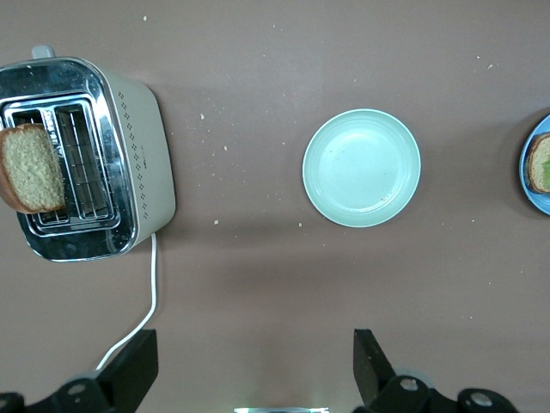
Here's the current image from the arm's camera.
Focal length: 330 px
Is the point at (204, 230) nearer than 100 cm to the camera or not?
yes
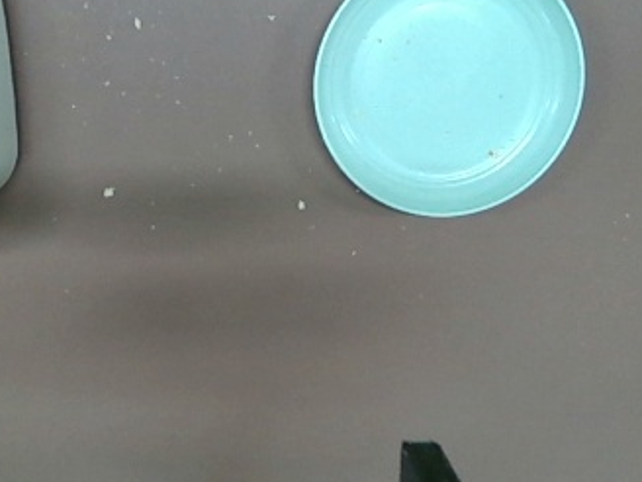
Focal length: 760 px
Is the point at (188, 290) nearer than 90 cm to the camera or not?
yes
